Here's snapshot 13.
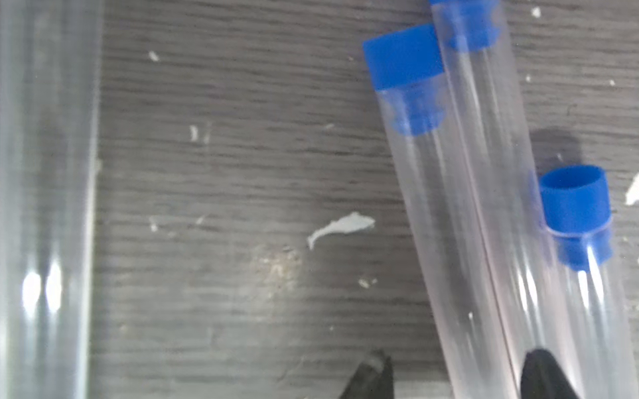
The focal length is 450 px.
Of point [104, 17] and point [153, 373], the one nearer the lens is point [104, 17].
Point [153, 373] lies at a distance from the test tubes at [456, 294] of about 74 mm.
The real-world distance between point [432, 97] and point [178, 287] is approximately 73 mm.
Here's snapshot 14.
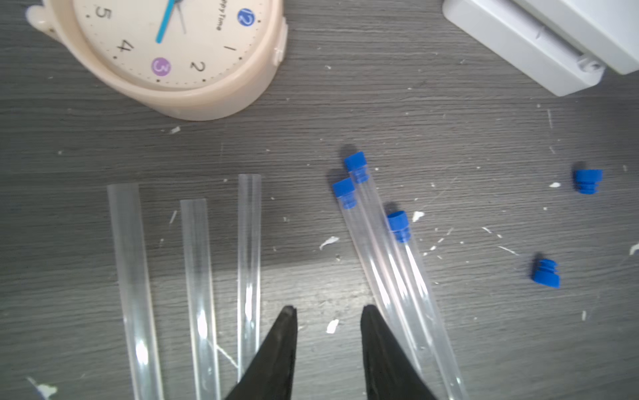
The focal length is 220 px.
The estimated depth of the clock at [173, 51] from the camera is 130 mm.
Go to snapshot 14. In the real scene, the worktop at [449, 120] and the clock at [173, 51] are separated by 206 mm, point to point.
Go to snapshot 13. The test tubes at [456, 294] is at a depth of 109 mm.
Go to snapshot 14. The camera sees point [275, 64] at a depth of 155 mm.
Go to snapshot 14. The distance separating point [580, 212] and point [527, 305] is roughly 98 mm.
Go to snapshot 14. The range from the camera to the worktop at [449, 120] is 191 mm.
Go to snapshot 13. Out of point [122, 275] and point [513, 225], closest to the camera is point [513, 225].
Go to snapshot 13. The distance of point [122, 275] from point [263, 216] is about 34 mm.
